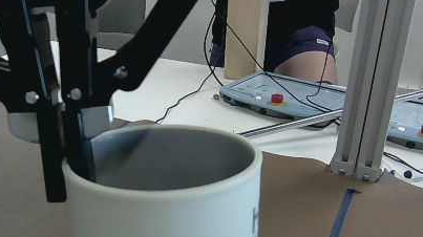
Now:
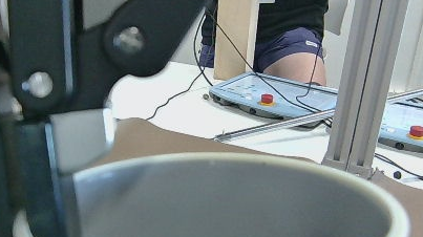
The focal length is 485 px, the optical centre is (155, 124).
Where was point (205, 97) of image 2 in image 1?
[215, 97]
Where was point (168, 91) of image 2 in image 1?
[178, 92]
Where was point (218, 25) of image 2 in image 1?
[228, 25]
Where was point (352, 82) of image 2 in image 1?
[359, 83]
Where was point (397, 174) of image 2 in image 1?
[407, 174]
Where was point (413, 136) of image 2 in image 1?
out of view
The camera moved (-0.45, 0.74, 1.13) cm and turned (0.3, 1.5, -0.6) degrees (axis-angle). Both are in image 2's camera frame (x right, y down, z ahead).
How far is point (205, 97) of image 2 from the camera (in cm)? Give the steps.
In image 1: (215, 97)
Lens distortion: small
Without the rotation = (215, 97) rotated by (-0.3, -1.5, 0.6) degrees = (202, 100)
Shift in x = 202 - 205 = -3 px, too small to triangulate
Depth by eye ≈ 128.6 cm
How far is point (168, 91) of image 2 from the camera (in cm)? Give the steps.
In image 1: (178, 92)
Lens distortion: small
Without the rotation = (178, 92) rotated by (-0.3, -1.5, 0.6) degrees = (166, 95)
Shift in y = 95 - 91 = 4 px, too small to triangulate
Depth by eye ≈ 132.0 cm
